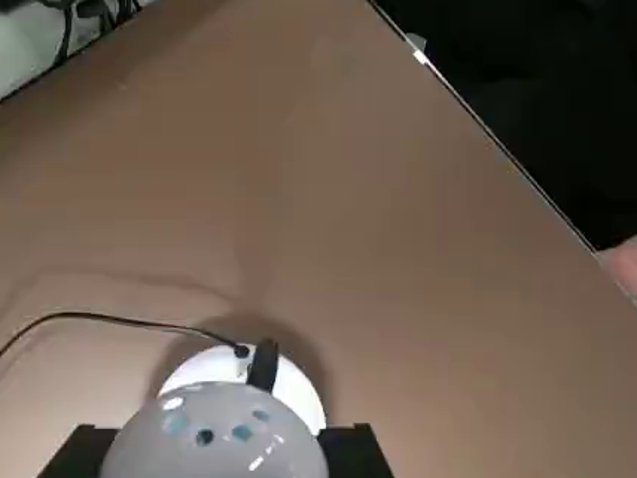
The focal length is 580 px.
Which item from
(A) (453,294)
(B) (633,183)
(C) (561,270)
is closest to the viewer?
(A) (453,294)

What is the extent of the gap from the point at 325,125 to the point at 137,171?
0.200 m

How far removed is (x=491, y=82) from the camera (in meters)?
1.086

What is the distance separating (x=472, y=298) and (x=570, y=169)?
477 mm

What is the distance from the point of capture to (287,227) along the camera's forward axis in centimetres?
56.6

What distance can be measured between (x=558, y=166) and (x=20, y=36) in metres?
0.818

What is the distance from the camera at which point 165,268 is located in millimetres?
517

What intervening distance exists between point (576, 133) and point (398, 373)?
0.602 metres

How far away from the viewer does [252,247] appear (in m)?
0.549

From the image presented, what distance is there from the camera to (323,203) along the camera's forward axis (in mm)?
585

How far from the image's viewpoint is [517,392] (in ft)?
1.966

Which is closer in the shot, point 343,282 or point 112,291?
point 112,291

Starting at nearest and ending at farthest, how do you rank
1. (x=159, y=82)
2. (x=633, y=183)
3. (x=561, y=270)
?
1. (x=159, y=82)
2. (x=561, y=270)
3. (x=633, y=183)

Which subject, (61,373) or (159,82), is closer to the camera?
(61,373)

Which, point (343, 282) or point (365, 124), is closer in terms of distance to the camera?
point (343, 282)

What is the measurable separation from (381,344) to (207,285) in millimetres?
179

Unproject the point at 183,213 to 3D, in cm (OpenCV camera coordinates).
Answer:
(-12.8, -2.4, 53.6)

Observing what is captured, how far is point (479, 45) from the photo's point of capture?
106.6cm

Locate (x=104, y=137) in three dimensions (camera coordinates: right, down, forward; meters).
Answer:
(-0.202, -0.096, 0.531)

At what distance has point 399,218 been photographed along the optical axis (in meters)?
0.609

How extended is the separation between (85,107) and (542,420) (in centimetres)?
54.9

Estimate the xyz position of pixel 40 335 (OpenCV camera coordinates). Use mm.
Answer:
(-237, 83, 467)

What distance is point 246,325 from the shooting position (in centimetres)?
52.7
